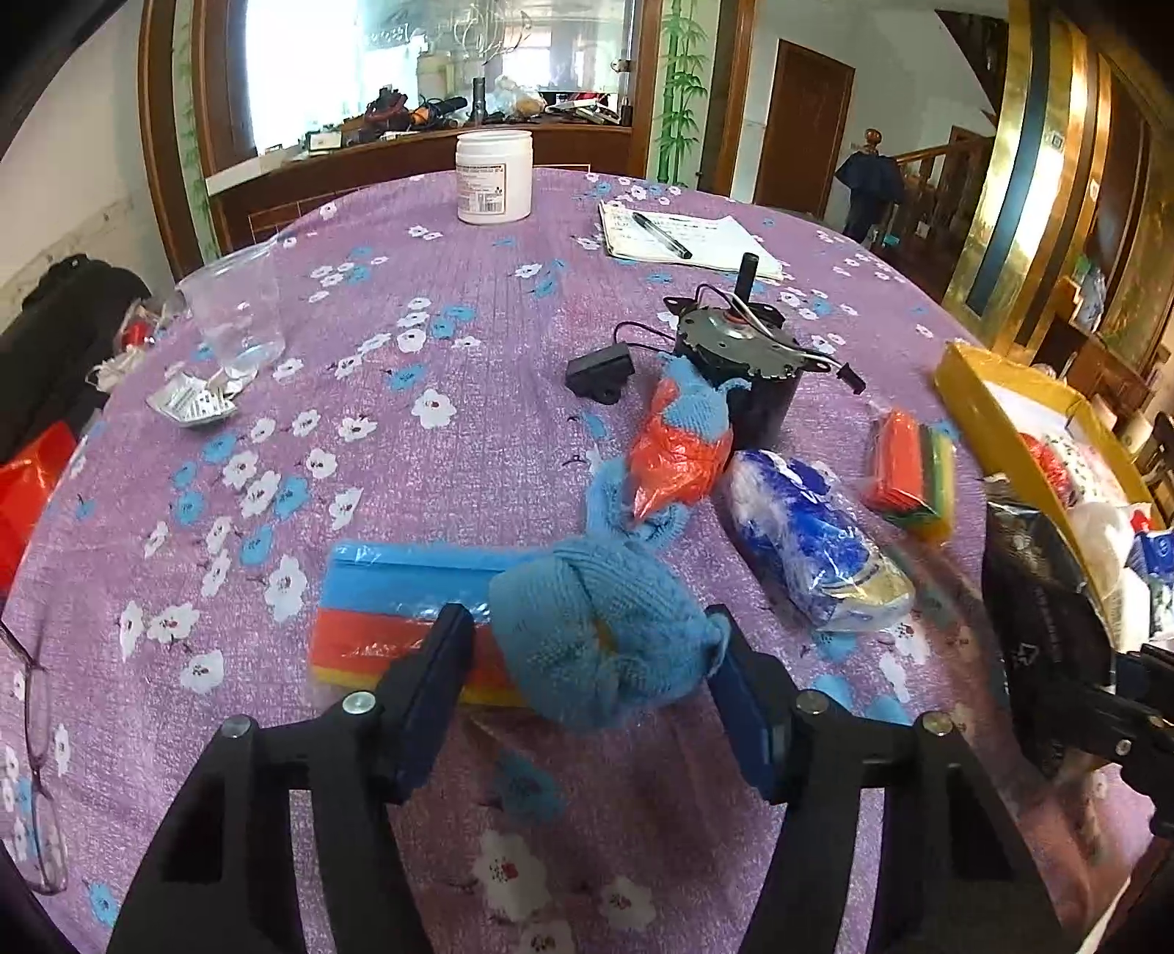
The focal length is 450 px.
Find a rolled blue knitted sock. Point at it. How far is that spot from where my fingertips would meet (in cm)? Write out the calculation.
Where the fingertips would meet: at (584, 611), depth ~ 13.1 cm
Rolled blue knitted sock: at (599, 643), depth ~ 9.5 cm
Ahead = object depth - fingertip depth = 9.5 - 13.1 = -3.6 cm
Right of the fingertips ~ 0.3 cm
Down from the fingertips ~ -0.2 cm
Straight-line distance = sqrt(ahead**2 + right**2 + down**2) = sqrt((-3.6)**2 + 0.3**2 + (-0.2)**2) = 3.6 cm
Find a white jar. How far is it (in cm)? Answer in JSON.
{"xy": [494, 177], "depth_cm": 38.1}
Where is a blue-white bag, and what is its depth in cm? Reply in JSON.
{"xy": [815, 551], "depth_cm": 12.9}
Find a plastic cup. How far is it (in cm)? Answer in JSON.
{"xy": [235, 316], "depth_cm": 21.1}
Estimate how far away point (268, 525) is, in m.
0.158
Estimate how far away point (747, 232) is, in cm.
47.5
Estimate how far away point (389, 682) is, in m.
0.078
